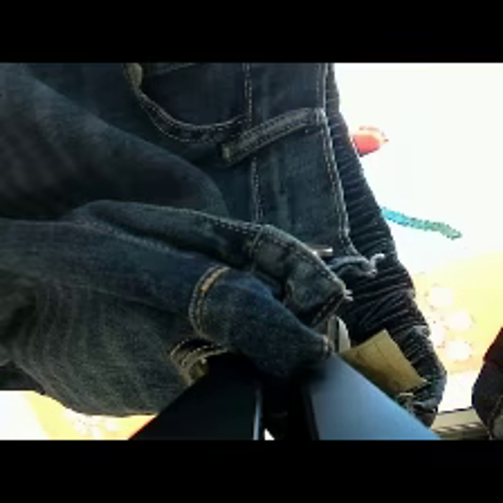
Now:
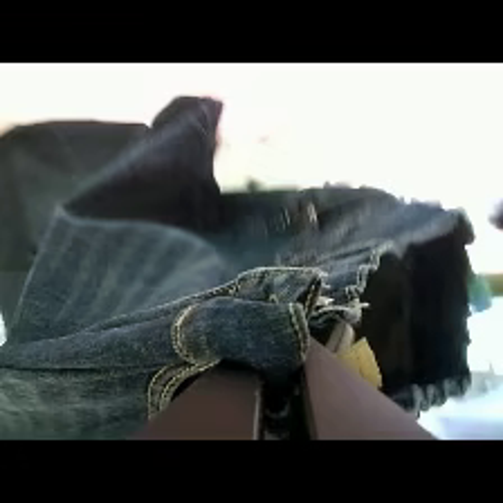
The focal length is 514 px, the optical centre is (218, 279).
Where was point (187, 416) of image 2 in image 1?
on the gripper
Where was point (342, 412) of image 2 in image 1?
on the gripper
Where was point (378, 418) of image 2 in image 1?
on the gripper
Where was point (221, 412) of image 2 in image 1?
on the gripper
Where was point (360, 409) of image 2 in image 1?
on the gripper
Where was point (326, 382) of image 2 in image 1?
on the gripper
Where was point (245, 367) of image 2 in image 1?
on the gripper
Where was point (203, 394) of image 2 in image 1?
on the gripper
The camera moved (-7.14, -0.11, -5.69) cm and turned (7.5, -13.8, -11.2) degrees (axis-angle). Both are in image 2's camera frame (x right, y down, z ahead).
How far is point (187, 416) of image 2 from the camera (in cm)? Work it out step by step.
Same point in image 1: it moves with the camera, so can't triangulate
Depth by eye ~ 10.7 cm
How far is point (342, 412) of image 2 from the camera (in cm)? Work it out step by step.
Same point in image 1: it moves with the camera, so can't triangulate
Depth by eye ~ 11.0 cm
